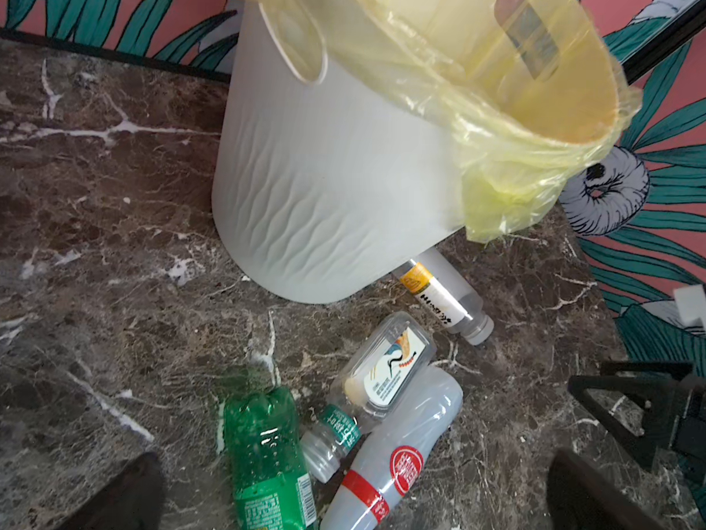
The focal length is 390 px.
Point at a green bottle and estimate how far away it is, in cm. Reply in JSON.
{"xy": [273, 496], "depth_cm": 28.9}
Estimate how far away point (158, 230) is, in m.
0.389
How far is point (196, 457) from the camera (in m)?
0.328
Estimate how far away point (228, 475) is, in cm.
33.4
